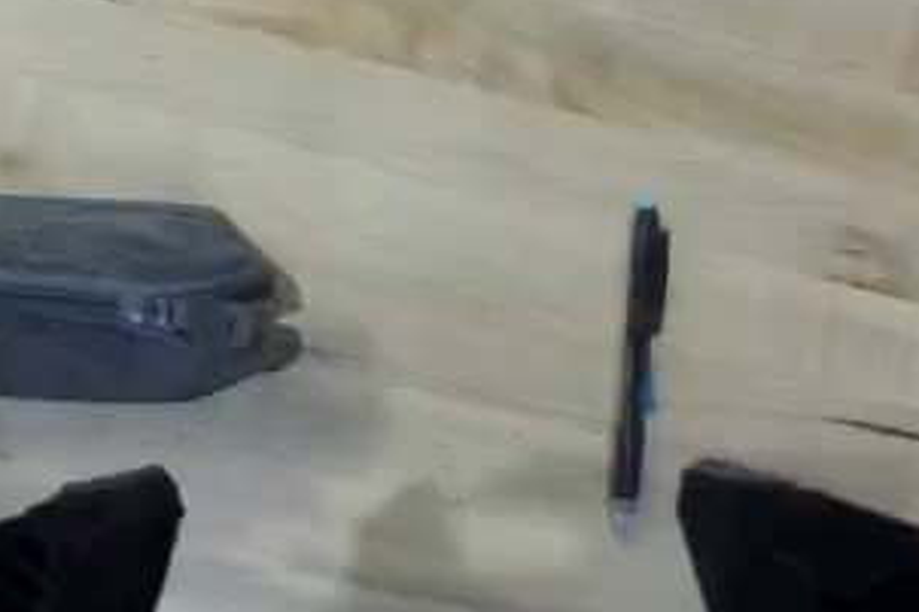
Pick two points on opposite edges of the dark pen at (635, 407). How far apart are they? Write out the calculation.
Real size ≈ 14.5 cm
Edge pixels: (623, 537), (654, 207)
Size in pixels = √((654 - 623)² + (537 - 207)²) = 331 px
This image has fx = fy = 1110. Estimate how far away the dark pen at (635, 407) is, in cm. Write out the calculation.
Depth = focal length · real size / size in pixels = 1110 · 14.5 / 331 = 48.6 cm
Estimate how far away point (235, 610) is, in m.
0.482
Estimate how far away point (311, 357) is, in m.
0.489
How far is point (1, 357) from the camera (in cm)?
43.1
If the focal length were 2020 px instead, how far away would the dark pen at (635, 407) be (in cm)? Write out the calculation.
Depth = focal length · real size / size in pixels = 2020 · 14.5 / 331 = 88.5 cm
